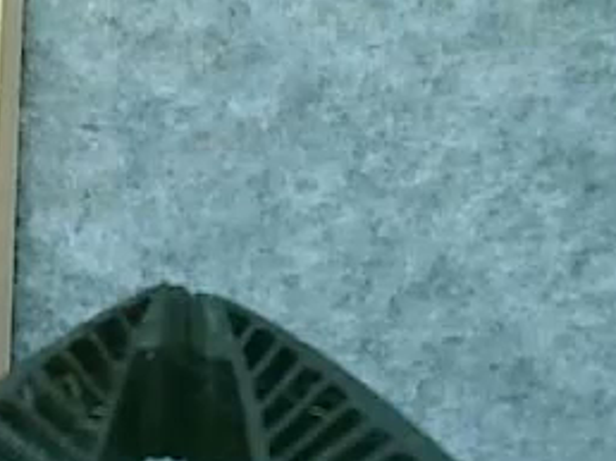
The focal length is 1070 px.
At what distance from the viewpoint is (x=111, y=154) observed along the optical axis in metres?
0.17

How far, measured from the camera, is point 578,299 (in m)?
0.15

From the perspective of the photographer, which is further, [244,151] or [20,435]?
[244,151]

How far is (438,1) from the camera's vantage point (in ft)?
0.54

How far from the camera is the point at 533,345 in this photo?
0.15 metres

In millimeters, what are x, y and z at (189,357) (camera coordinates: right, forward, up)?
(-13, 119, -14)

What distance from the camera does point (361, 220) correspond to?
0.16m

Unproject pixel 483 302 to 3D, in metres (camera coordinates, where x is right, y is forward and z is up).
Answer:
(0.024, 0.153, -0.010)

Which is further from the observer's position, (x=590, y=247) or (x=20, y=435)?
(x=590, y=247)

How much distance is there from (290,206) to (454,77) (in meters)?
0.03

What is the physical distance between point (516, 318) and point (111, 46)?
7.5 cm

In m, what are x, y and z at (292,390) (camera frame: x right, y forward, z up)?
(-0.002, 0.111, -0.016)

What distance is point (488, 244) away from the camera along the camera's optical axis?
0.15 meters

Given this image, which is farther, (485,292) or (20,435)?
(485,292)

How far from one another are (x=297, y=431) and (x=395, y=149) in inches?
2.49

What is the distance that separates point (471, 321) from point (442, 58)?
39 mm

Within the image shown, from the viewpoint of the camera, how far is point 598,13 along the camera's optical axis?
0.522 ft

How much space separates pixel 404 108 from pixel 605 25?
3.2cm

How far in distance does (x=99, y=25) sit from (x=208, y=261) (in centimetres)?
4.4

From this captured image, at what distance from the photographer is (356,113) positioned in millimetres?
161

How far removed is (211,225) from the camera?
0.527 feet
